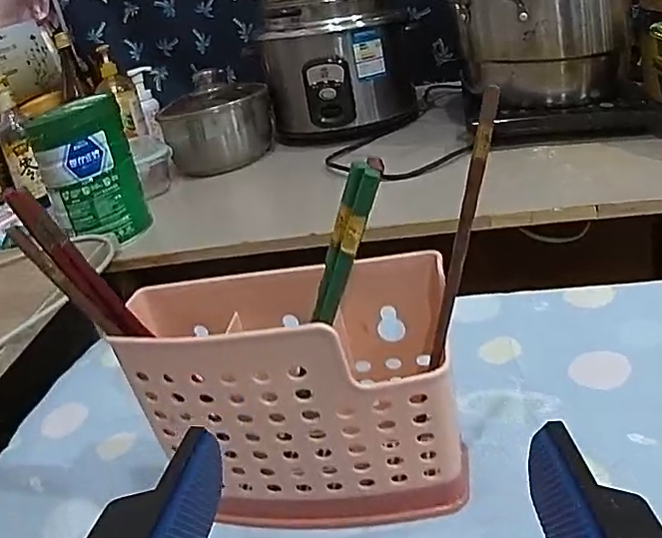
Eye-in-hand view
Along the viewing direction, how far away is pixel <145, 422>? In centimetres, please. 49.1 centimetres, roughly.
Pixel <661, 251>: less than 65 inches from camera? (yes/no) Yes.
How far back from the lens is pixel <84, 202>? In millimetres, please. Depth: 728 millimetres.
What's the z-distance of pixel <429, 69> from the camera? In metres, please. Around 1.155 metres.
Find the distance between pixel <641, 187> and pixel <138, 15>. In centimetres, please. Looks like 104.9 centimetres.
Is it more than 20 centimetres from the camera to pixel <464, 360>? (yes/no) Yes.
